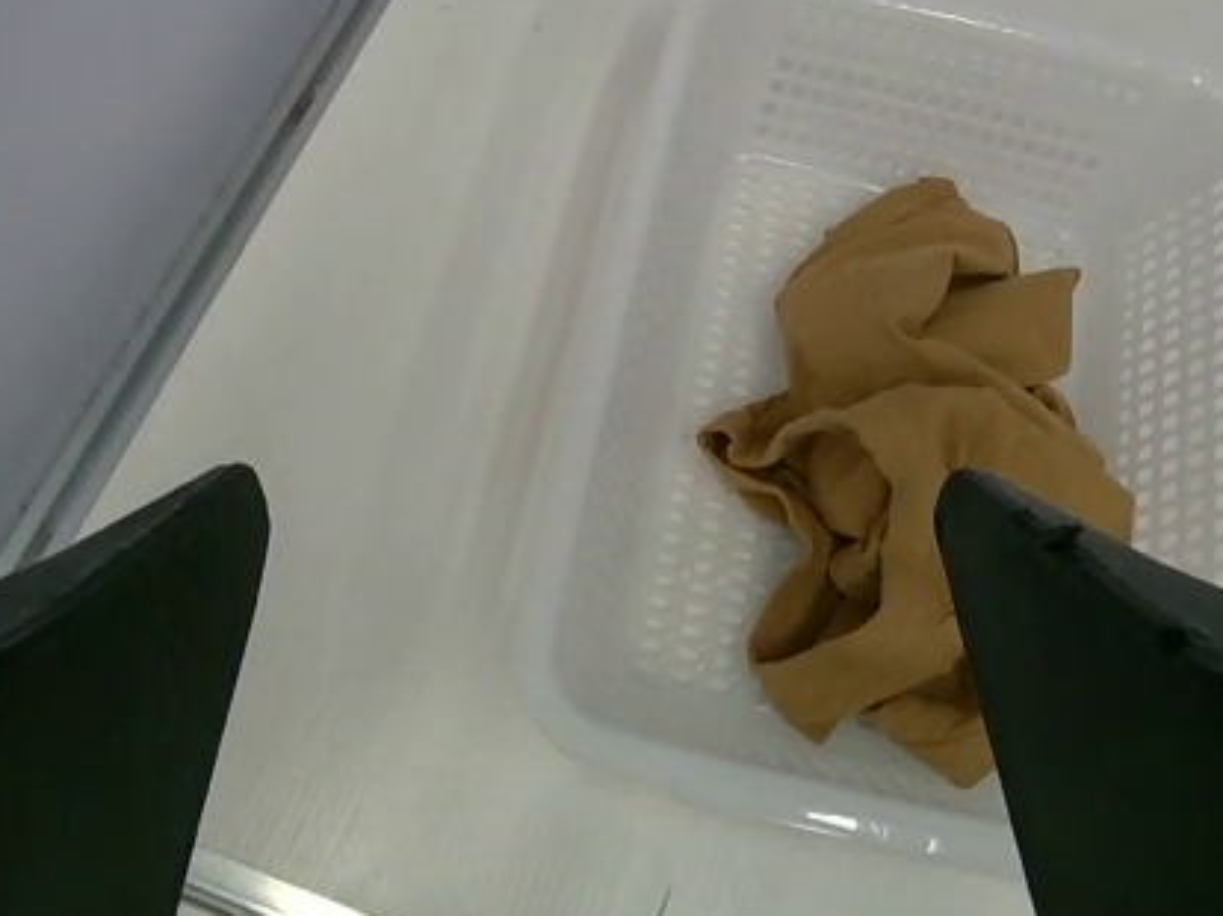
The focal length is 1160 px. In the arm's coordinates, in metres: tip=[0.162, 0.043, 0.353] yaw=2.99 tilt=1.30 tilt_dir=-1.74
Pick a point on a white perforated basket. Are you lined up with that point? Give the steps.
White perforated basket: pixel (810, 96)
Going straight down, the gripper lands at: (551, 724)
Error right in the picture ≈ 0.114 m
Error up in the picture ≈ 0.299 m
Picture right, in the arm's axes = (cos(yaw), sin(yaw)) = (cos(2.99), sin(2.99)) = (-0.989, 0.151)
Picture up, in the arm's axes = (-sin(yaw), cos(yaw)) = (-0.151, -0.989)
Move = error right × picture right + error up × picture up = 0.114 × (-0.989, 0.151) + 0.299 × (-0.151, -0.989) = (-0.158, -0.278) m
Target = tip + move = (0.162, 0.043) + (-0.158, -0.278) = (0.004, -0.235) m
Length of the move = √((-0.158)² + (-0.278)²) = 0.320 m
Lined up (within 0.02 m)? 0.320 ≥ 0.02, so no
